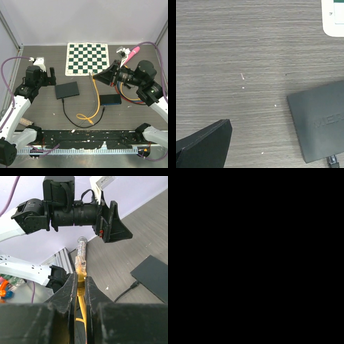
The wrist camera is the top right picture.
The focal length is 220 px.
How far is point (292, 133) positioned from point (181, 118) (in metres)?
0.164

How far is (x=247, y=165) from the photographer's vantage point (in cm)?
31.8

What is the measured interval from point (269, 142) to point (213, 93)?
0.362 feet

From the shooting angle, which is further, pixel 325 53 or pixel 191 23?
pixel 191 23

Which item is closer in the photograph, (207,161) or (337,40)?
(207,161)

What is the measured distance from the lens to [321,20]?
1.146ft

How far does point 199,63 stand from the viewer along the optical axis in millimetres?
351

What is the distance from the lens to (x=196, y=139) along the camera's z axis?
11.1 cm

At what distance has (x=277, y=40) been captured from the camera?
349 mm

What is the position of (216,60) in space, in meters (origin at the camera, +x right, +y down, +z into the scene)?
(-0.064, -0.036, 0.350)

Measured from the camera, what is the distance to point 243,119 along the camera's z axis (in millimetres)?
330

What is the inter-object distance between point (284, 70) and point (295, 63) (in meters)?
0.021

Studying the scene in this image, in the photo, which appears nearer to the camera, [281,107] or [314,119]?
[314,119]

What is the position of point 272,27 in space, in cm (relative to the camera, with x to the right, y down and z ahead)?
(2.2, -8.9, 35.3)

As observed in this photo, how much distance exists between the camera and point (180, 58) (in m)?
0.354

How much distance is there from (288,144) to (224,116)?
104mm

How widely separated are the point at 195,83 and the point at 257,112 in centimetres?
10.2

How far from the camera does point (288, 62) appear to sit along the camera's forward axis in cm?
34.2

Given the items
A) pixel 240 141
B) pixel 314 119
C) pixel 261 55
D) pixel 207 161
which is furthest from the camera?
pixel 261 55

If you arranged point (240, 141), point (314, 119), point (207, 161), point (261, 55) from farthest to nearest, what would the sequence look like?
point (261, 55)
point (240, 141)
point (314, 119)
point (207, 161)

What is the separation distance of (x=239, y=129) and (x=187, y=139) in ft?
0.721

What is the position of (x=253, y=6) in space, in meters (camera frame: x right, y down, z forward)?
(-0.009, -0.123, 0.362)

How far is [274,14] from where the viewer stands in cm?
35.7
